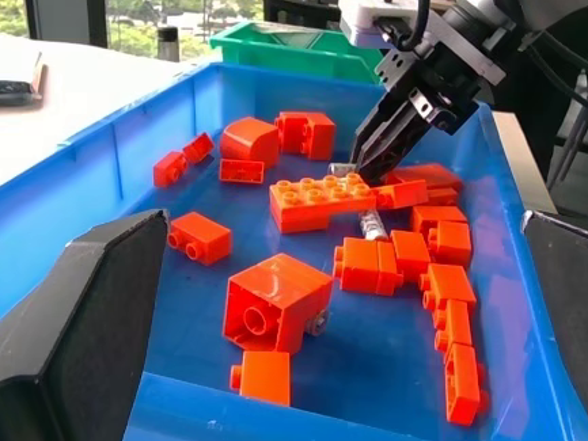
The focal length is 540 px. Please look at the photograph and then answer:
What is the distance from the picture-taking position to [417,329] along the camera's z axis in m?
0.258

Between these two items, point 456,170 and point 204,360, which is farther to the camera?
point 456,170

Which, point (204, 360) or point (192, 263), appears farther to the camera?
point (192, 263)

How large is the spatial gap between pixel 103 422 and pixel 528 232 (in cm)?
8.1

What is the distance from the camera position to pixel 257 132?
0.396 m

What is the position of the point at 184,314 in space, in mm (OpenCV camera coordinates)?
(-52, 44, 257)

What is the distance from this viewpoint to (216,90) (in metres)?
0.461

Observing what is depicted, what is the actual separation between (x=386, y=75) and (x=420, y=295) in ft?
0.481

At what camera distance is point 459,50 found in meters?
0.309

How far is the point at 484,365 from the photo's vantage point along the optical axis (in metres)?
0.229

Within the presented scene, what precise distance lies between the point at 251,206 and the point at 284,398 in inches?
7.15

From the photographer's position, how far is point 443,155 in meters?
0.442

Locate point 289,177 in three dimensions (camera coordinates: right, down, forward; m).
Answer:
(-0.003, -0.033, 0.400)

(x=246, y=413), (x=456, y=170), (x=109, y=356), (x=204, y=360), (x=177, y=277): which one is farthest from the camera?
(x=456, y=170)

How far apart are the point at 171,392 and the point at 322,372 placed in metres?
0.100

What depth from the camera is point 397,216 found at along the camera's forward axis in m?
0.357

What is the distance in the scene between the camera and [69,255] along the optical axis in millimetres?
76

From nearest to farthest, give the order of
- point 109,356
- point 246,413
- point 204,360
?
1. point 109,356
2. point 246,413
3. point 204,360

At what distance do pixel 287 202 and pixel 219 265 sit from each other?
6.0 cm

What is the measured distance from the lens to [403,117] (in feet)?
1.141

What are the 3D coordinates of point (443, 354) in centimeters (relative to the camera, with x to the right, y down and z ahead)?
(6.8, 6.1, 24.4)

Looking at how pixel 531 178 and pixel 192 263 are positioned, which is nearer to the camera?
pixel 192 263

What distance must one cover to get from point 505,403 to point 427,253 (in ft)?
0.373
